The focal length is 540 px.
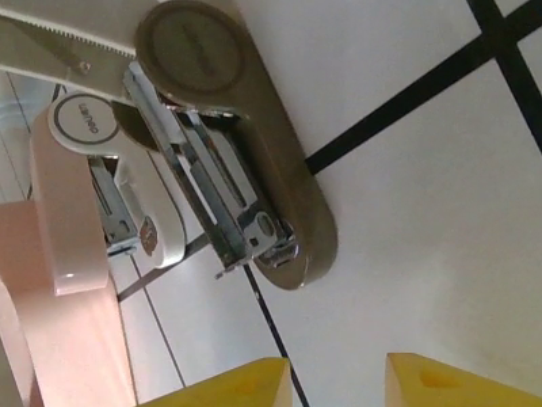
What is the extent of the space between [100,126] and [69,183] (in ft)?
0.078

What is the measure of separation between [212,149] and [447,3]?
0.058 m

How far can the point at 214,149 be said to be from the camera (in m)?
0.116

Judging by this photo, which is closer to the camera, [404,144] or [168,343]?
[404,144]

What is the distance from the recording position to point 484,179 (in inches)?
3.13

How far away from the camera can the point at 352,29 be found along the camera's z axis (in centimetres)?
9.3

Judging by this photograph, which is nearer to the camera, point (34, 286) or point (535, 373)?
point (535, 373)

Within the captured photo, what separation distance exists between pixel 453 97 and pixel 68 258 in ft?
0.415

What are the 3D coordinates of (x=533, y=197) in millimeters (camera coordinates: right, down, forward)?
(38, -1, 74)

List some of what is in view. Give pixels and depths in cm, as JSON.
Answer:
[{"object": "stapler", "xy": [278, 172], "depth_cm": 11.3}]

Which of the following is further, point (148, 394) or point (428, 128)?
point (148, 394)

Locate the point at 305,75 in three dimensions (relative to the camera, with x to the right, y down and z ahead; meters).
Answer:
(0.007, -0.026, 0.108)

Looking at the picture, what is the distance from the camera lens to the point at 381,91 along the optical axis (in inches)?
3.61

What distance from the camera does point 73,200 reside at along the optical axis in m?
0.173

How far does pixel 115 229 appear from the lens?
178 millimetres

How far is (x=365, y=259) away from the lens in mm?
110

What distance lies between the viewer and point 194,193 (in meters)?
0.123
